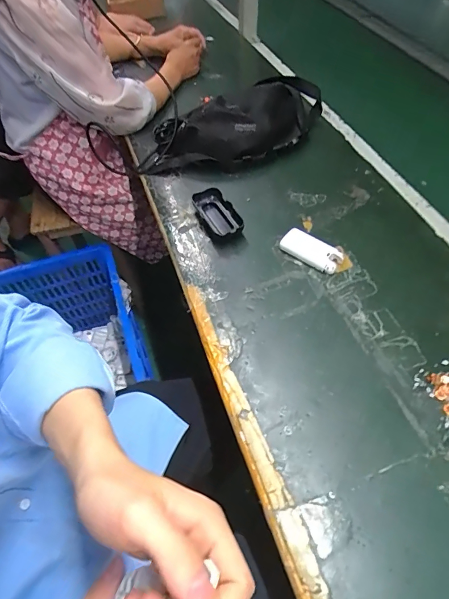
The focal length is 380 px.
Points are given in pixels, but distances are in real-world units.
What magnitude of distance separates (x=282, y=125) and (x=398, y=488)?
624 mm

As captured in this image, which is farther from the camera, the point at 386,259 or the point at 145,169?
the point at 145,169

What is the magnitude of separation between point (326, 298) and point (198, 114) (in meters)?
0.433

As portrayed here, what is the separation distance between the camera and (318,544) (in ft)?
1.232

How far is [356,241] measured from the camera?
2.000ft

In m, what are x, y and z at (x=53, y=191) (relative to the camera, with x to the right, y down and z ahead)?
(-0.389, -0.246, 0.862)

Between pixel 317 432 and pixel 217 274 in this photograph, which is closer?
pixel 317 432

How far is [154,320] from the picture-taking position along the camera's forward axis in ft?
4.534

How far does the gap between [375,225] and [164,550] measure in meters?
0.569

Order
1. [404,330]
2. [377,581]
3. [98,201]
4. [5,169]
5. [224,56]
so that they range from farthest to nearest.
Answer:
[5,169] → [224,56] → [98,201] → [404,330] → [377,581]

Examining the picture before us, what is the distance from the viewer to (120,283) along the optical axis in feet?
3.234

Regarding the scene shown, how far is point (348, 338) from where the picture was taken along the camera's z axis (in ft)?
1.669

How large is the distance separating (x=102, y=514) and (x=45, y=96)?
0.795 meters

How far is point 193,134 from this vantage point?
0.689 m

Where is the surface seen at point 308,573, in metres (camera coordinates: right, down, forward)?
(0.081, 0.264, 0.365)

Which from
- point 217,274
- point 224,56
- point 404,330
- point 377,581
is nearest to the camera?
point 377,581

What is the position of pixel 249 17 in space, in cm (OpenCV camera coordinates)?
(6.1, -67.6, 91.1)

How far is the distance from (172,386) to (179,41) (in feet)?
2.484

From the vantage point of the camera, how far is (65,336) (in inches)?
14.69

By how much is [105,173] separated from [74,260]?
30.6cm

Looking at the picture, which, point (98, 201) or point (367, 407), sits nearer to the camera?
point (367, 407)

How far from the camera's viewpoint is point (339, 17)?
3.669ft

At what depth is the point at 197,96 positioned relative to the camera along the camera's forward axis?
0.867 metres
